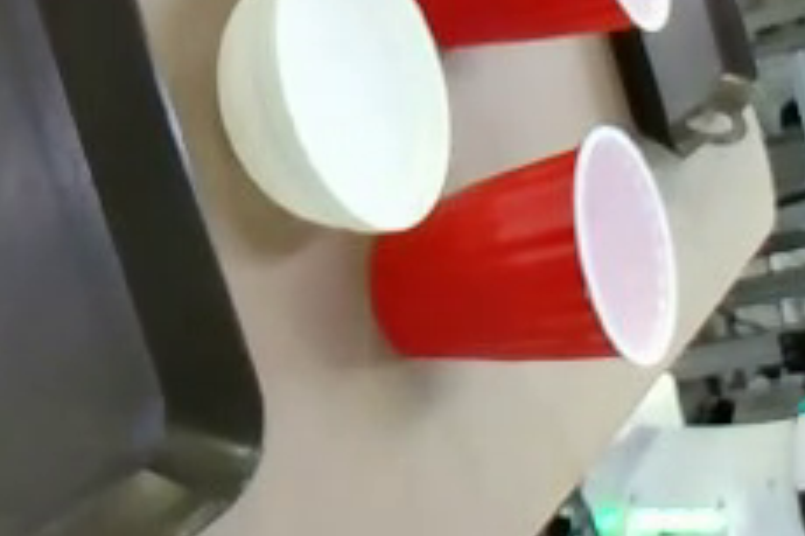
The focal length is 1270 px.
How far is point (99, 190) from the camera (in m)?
0.40
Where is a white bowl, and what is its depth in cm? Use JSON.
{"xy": [330, 82], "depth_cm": 46.5}
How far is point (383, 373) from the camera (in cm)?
52.7
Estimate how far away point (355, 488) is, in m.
0.49
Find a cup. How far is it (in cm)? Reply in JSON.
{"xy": [551, 260], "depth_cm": 47.8}
